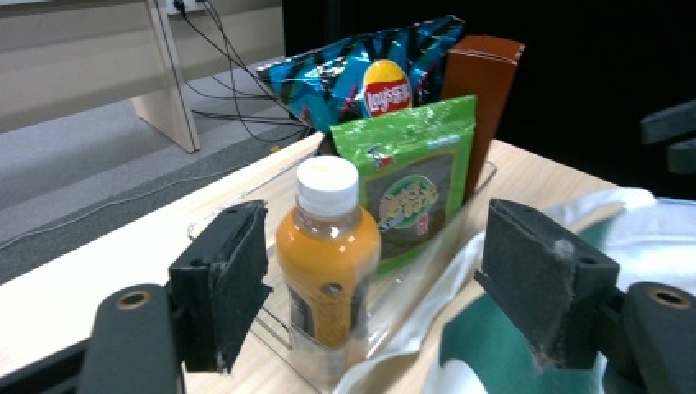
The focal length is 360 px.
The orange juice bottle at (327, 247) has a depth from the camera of 18 centimetres.
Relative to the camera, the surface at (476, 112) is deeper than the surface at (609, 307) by 22 centimetres.
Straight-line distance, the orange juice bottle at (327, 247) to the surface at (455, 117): 16 centimetres.
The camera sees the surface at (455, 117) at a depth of 27 centimetres.
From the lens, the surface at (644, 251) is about 24 centimetres away.
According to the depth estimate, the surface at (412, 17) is 121 centimetres from the camera.
